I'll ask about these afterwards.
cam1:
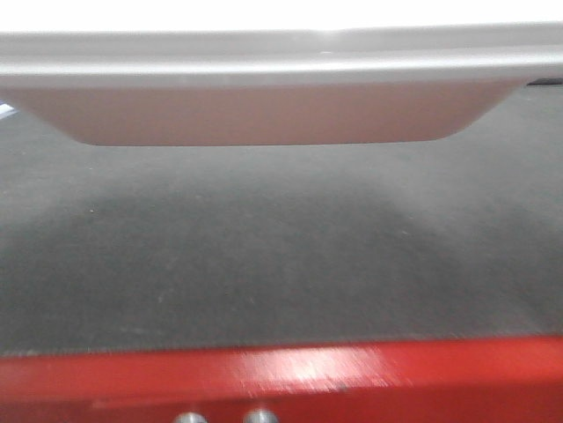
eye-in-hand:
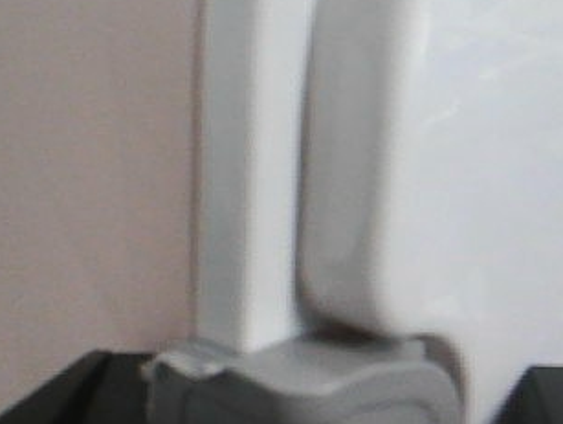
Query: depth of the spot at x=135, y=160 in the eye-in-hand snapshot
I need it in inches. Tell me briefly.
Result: I'd say 3.8 inches.
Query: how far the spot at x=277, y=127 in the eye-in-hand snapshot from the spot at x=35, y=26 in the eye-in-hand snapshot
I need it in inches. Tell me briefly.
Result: It's about 1.3 inches.
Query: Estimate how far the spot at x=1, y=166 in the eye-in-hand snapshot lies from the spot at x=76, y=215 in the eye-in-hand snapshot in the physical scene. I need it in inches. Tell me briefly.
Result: roughly 0.6 inches
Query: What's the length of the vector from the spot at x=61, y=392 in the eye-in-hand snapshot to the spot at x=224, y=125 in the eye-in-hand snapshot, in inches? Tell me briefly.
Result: It comes to 1.3 inches.
